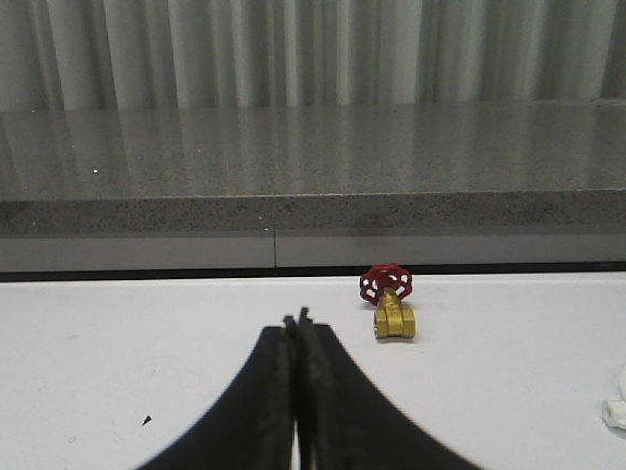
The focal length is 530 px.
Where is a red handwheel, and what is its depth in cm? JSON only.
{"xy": [390, 275], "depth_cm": 51.7}
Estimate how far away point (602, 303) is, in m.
0.524
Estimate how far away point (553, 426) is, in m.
0.375
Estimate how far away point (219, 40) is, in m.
1.092
